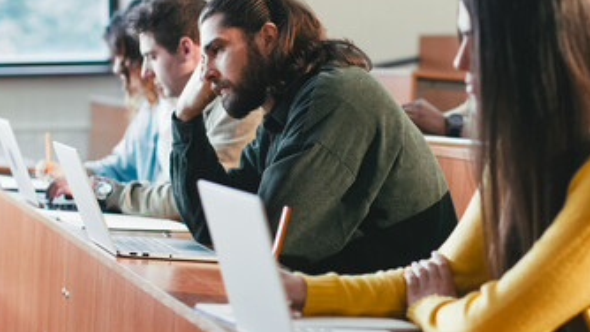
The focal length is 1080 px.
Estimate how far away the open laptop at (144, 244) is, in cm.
213.7
